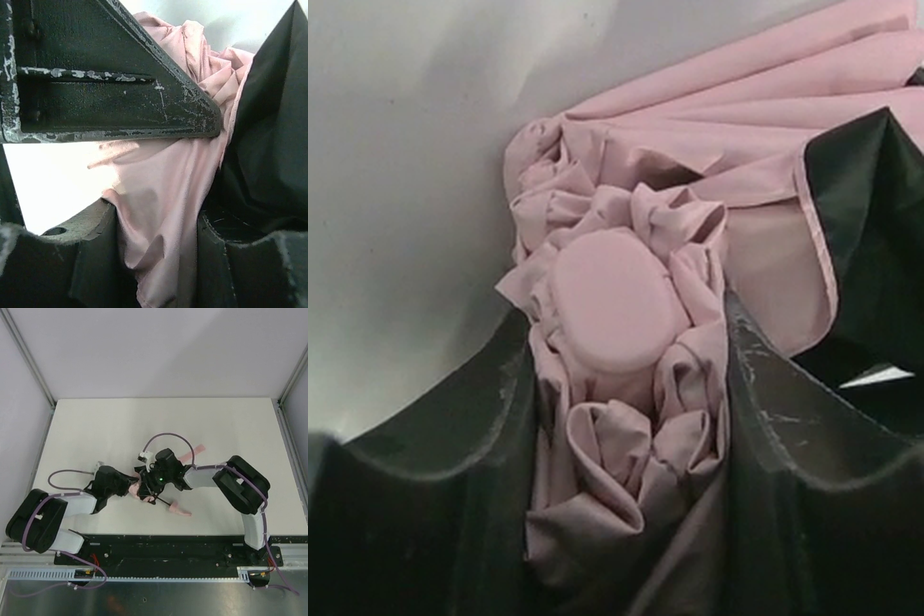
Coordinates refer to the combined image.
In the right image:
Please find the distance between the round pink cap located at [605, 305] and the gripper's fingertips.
around 0.034 m
